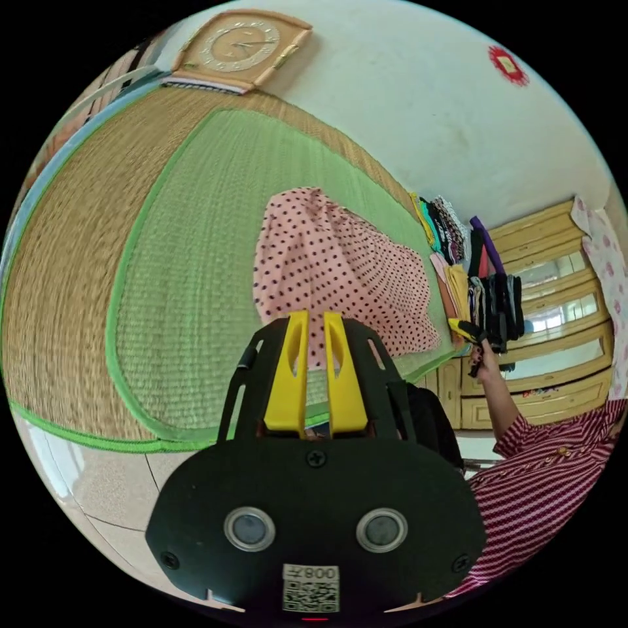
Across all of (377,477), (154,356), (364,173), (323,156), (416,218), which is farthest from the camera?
(416,218)

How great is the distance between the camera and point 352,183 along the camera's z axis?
0.565 meters

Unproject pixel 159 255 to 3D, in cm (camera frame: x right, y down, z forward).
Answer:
(-22.5, -9.2, 19.5)

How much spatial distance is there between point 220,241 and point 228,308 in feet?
0.370

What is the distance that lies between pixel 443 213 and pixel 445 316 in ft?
2.419

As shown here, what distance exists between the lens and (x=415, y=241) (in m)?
0.857

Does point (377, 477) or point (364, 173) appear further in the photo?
point (364, 173)

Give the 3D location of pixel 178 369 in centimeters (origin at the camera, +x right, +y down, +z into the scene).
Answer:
(-17.6, 6.3, 18.9)

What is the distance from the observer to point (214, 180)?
0.259 meters

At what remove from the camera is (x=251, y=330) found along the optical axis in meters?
0.262

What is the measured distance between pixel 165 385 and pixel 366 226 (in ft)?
2.006

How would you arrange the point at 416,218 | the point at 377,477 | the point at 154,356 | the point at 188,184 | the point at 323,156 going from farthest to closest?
the point at 416,218
the point at 323,156
the point at 188,184
the point at 154,356
the point at 377,477

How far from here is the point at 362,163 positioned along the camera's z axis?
701 mm

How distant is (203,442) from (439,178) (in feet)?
5.805

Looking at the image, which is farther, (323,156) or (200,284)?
(323,156)

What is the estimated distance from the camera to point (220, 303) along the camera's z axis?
24.3 cm

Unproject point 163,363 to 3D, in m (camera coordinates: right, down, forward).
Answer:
(-0.192, 0.055, 0.179)

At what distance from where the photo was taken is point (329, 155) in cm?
52.5

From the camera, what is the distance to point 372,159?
82.1 cm

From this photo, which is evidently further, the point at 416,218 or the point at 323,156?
the point at 416,218

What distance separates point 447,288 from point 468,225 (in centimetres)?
101.7

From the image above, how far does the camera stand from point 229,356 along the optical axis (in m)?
0.234

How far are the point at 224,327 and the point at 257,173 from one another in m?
0.346
